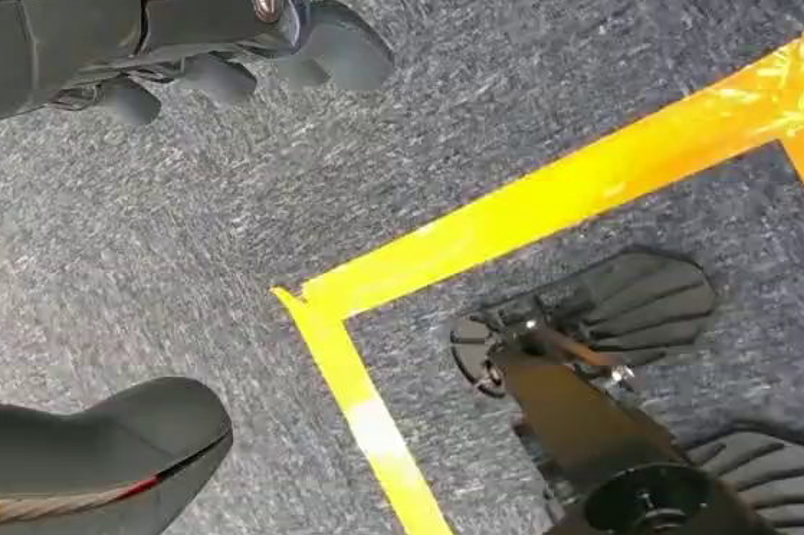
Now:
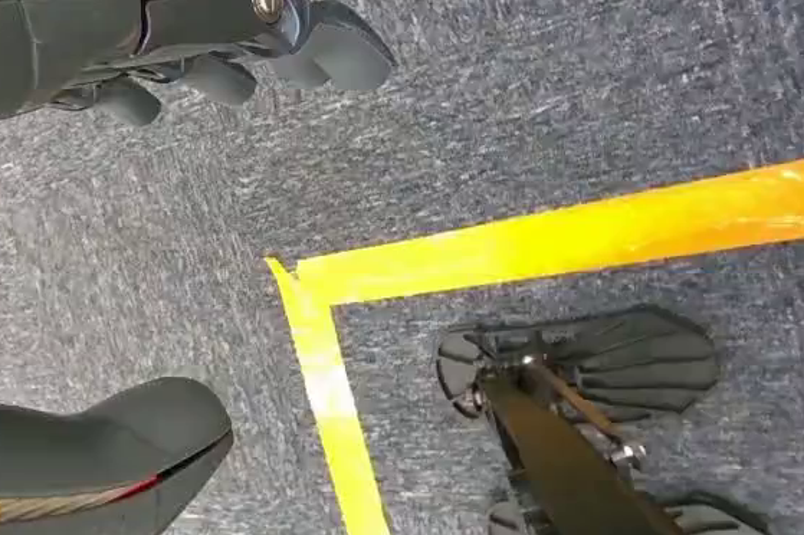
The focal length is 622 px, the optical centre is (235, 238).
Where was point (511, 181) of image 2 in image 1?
[475, 162]
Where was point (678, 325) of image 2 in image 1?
[665, 259]
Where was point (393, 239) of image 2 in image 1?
[383, 242]
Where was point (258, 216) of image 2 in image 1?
[256, 251]
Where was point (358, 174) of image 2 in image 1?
[337, 189]
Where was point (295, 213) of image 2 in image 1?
[289, 240]
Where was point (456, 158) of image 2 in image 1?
[421, 152]
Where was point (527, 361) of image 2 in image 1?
[530, 326]
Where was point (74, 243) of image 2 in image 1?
[95, 318]
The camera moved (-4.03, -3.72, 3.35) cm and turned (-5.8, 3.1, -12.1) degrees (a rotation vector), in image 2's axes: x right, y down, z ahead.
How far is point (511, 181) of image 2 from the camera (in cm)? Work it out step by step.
Same point in image 1: (475, 162)
Lens distortion: small
With the camera's turn undone = (475, 162) rotated by (5.8, -3.1, 12.1) degrees = (457, 148)
Disparity in x = 457 - 511 = -54 px
Pixels from centre = 457 - 235 = 222 px
Depth = (focal length · move right - pixels from centre · move ahead) / disparity = (622 · (-4.03) - 222 · 3.35) / (-54) = (-2506.66 - 743.7) / (-54) = -3250.36 / (-54) = 60.2 cm
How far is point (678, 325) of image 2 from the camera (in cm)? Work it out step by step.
Same point in image 1: (665, 259)
Lens distortion: small
With the camera's turn undone = (665, 259) rotated by (5.8, -3.1, 12.1) degrees = (608, 280)
Disparity in x = 608 - 678 = -70 px
Pixels from centre = 608 - 235 = 373 px
Depth = (focal length · move right - pixels from centre · move ahead) / disparity = (622 · (-4.03) - 373 · 3.35) / (-70) = (-2506.66 - 1249.55) / (-70) = -3756.21 / (-70) = 53.7 cm
